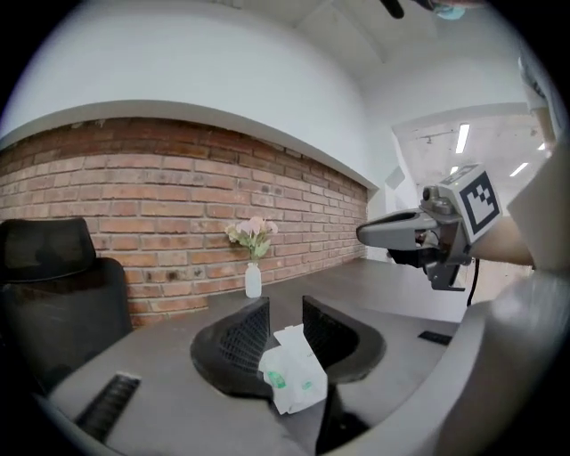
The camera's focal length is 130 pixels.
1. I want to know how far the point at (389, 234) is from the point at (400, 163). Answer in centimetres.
Around 149.8 centimeters.
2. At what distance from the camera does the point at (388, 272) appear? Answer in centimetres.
Around 70.7 centimeters.
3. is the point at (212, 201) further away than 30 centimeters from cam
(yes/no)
Yes.
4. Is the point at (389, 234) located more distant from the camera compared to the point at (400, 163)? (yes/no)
No.
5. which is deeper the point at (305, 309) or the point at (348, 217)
The point at (348, 217).
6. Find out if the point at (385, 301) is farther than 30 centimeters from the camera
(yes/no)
Yes.
